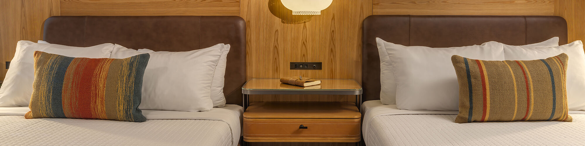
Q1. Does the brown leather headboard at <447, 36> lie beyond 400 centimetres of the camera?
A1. No.

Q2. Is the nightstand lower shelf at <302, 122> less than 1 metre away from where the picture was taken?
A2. No.

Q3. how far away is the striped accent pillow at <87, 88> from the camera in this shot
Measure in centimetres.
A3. I'd say 220.3 centimetres.

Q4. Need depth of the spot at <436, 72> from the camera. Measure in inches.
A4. The spot at <436, 72> sits about 97.9 inches away.

